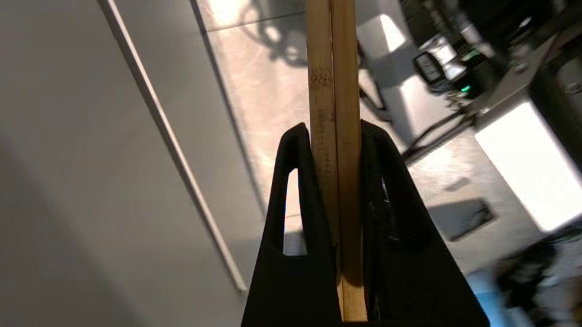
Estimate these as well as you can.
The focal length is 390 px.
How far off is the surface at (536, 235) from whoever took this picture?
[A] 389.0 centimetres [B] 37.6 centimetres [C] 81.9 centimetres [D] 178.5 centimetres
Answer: [B] 37.6 centimetres
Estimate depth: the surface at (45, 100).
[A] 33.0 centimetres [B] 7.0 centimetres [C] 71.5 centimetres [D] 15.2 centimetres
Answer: [A] 33.0 centimetres
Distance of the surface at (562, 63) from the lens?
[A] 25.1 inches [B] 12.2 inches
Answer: [B] 12.2 inches
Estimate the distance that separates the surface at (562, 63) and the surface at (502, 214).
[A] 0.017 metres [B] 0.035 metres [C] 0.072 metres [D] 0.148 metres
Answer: [D] 0.148 metres
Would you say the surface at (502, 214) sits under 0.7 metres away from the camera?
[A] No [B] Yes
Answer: [B] Yes
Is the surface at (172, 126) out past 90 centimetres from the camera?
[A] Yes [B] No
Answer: [B] No
